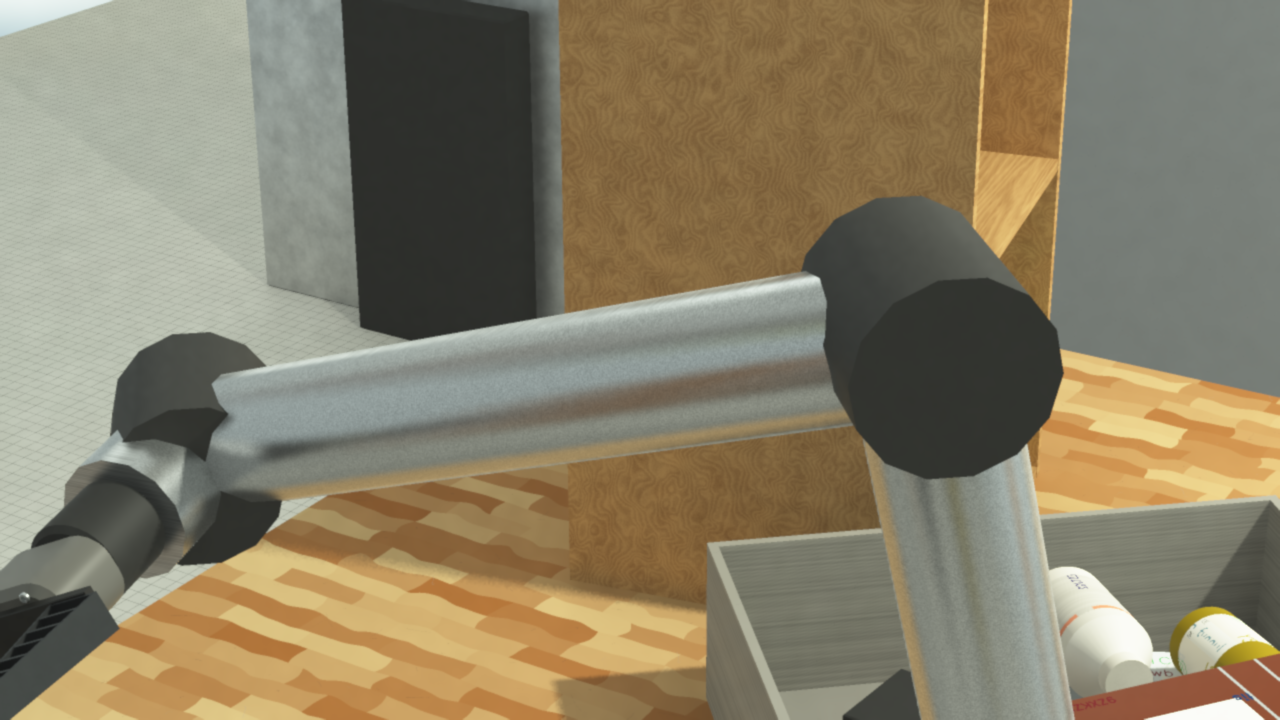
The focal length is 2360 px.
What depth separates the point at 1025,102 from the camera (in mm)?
1802

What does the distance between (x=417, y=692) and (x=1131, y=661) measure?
0.50 meters

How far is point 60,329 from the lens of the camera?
14.858 feet

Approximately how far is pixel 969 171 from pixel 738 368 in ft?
1.99

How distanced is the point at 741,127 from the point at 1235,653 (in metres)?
0.47

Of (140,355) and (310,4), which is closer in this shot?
(140,355)

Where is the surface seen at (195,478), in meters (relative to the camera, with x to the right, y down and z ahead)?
(-0.212, 0.056, 1.122)

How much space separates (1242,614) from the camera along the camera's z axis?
1.66 meters

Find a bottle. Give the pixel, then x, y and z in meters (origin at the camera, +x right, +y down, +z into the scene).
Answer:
(1098,636), at (0.280, 0.169, 1.436)

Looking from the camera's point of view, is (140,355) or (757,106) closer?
(140,355)

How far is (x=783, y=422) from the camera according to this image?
969mm

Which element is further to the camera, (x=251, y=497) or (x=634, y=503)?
(x=634, y=503)

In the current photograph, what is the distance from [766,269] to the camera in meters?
1.61

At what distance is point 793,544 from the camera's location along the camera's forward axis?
157.2 centimetres

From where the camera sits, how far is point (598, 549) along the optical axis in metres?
1.75

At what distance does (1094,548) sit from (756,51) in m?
0.41

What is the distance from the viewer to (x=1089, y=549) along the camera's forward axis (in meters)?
1.61

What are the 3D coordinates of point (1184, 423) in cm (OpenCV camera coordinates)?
(46.5, 5.4, 201.3)
